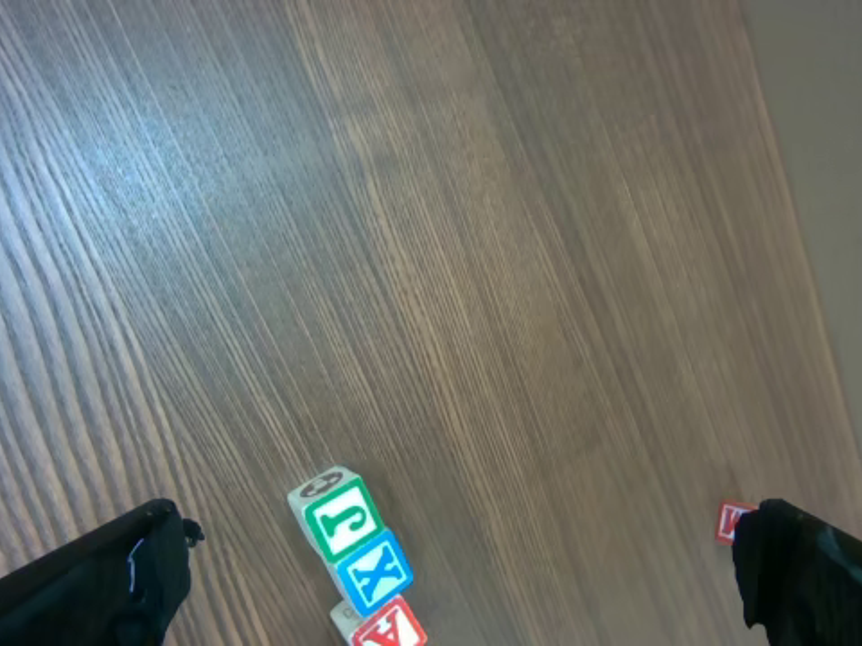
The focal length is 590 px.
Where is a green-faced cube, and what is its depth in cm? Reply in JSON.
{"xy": [333, 505], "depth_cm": 25.8}
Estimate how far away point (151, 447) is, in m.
0.250
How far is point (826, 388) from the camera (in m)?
0.510
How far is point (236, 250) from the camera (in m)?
0.271
